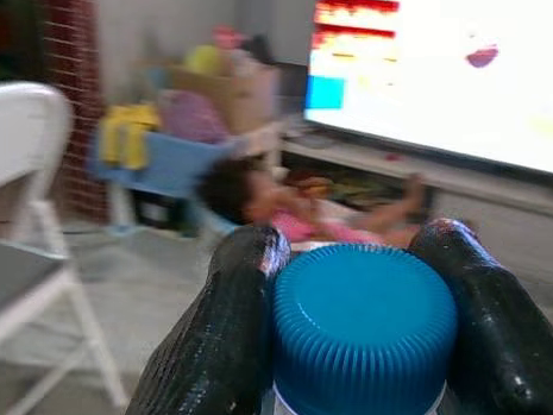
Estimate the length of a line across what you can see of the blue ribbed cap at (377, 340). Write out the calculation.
True size ≈ 2.6 cm
Opposite edges: (275, 340), (453, 340)
Apparent size = 453 - 275 = 178 px
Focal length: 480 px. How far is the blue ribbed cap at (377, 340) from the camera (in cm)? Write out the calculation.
Distance = focal length × true size / apparent size = 480 × 2.6 / 178 = 7.0 cm
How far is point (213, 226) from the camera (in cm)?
119.1
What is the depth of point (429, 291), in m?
0.076
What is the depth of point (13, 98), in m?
0.710
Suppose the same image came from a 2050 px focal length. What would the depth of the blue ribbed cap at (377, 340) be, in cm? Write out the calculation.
Distance = focal length × true size / apparent size = 2050 × 2.6 / 178 = 29.9 cm
